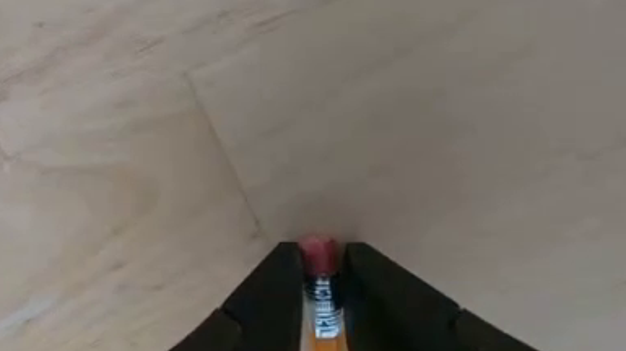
how about the point at (17,101), is it farther than 50 mm from the camera
a) Yes
b) No
Answer:
a
how about the point at (161,312), is it farther than 300 mm from the camera
a) No
b) Yes
Answer:
a
how about the point at (265,20), is it farther than 58 mm from the camera
a) Yes
b) No
Answer:
a
